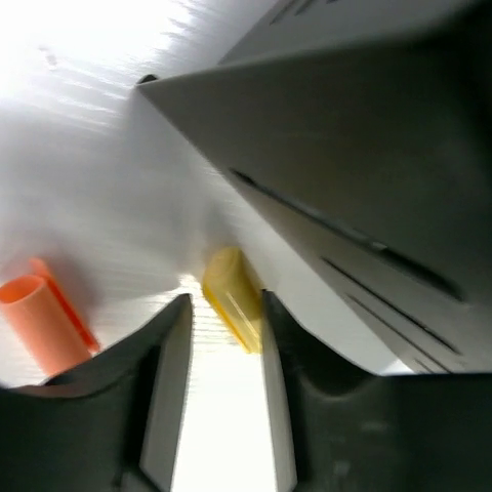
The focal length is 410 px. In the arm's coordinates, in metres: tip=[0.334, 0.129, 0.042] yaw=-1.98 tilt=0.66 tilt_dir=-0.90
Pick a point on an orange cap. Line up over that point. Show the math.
Orange cap: pixel (38, 323)
Spot straight below the gripper: (221, 295)
Offset right in the image ~ -0.063 m
Offset up in the image ~ 0.003 m
Image right, in the arm's axes = (cos(yaw), sin(yaw)) = (cos(-1.98), sin(-1.98)) = (-0.398, -0.917)
Image up, in the arm's axes = (-sin(yaw), cos(yaw)) = (0.917, -0.398)
Move = offset right * image right + offset up * image up = -0.063 * (-0.398, -0.917) + 0.003 * (0.917, -0.398) = (0.028, 0.057) m
Target = tip + move = (0.334, 0.129) + (0.028, 0.057) = (0.362, 0.186) m
Distance to move = sqrt(0.028**2 + 0.057**2) = 0.064 m
Lined up before the move (within 0.02 m)? 0.064 >= 0.02, so no
